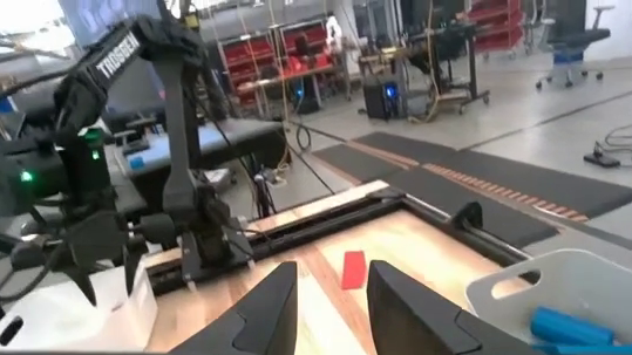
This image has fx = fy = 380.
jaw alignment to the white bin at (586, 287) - right by 280 millimeters; down by 148 millimeters
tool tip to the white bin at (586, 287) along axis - 235 millimeters
